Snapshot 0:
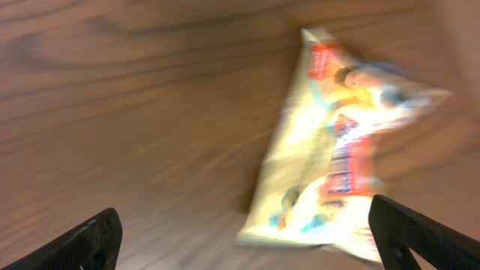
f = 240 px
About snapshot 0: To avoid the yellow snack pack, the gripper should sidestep left.
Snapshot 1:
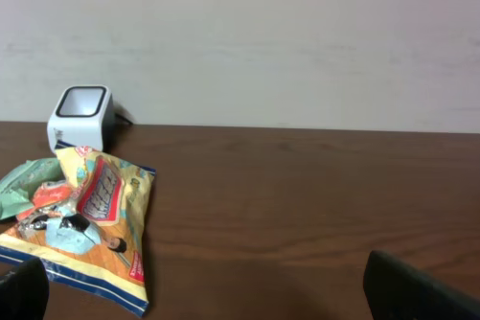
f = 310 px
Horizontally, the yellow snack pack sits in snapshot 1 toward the left.
